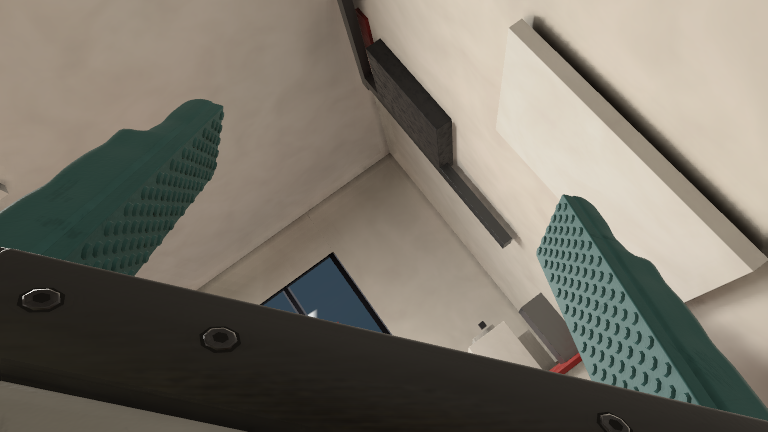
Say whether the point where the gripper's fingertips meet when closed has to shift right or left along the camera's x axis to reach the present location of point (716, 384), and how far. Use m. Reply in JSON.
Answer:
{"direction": "right", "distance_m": 0.061}

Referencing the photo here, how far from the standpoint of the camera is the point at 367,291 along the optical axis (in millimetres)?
4873

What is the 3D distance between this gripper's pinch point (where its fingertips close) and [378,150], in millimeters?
4921

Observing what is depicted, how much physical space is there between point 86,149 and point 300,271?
2.35 meters

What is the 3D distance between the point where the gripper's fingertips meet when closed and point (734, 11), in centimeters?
112.9

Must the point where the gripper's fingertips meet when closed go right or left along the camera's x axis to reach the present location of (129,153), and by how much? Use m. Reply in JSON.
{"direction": "left", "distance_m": 0.058}

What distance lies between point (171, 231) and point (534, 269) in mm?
2522

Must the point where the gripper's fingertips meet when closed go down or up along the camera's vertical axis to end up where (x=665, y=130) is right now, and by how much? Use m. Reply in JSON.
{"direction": "up", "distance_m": 0.206}

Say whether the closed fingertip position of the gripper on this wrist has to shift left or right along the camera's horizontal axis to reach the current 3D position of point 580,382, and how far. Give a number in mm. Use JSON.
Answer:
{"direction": "right", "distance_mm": 26}

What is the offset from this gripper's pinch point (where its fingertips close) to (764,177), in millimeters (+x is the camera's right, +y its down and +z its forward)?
(829, -74, 1057)

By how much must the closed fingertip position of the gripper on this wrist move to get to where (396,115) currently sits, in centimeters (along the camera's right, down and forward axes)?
(7.7, -61.6, 336.4)

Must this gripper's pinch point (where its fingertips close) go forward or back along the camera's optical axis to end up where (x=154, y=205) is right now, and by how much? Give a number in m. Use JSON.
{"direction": "back", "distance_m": 0.055}

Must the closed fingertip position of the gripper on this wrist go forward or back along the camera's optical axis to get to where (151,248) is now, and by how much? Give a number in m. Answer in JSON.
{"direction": "back", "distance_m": 0.049}

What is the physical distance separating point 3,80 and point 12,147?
412 mm

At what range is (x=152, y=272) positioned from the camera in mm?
4367

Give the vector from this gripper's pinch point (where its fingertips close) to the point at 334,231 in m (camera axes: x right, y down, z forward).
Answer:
(-0.444, 0.149, 4.896)

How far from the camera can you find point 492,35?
1.95m

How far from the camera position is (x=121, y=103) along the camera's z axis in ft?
9.39

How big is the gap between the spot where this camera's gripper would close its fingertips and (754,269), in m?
1.47

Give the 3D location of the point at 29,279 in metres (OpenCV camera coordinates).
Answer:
(-0.042, 0.008, 0.068)
